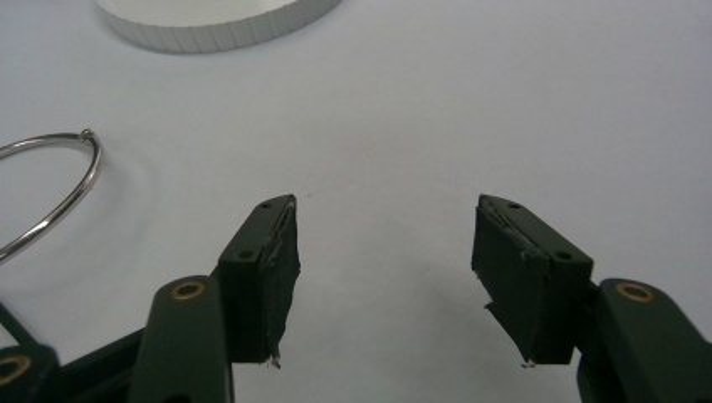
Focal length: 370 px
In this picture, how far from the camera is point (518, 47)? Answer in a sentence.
It's 18.2 cm away.
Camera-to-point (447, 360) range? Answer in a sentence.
The depth is 10.9 cm.
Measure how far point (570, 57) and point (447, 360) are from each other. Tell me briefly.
Around 15.6 cm.
